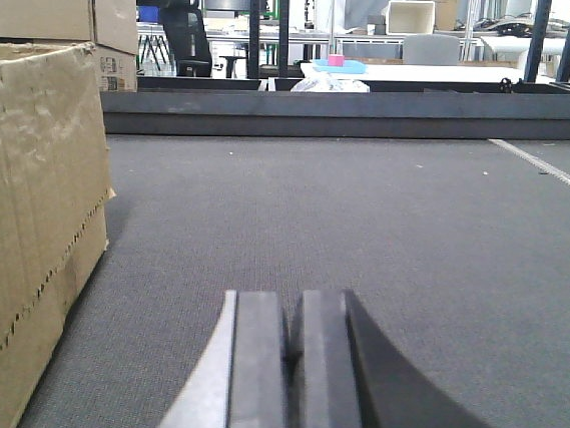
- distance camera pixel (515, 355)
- around 37.2 centimetres
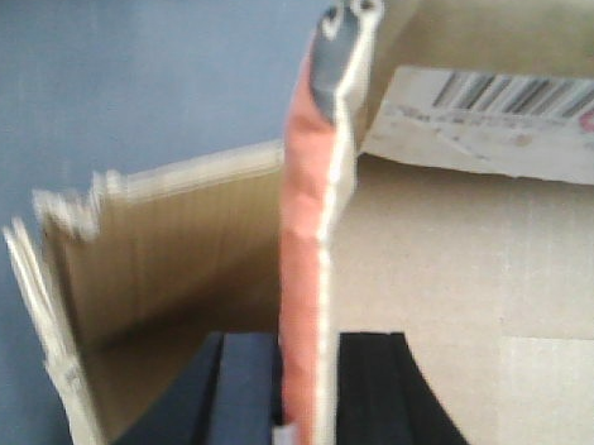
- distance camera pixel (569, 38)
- around 10.7 centimetres
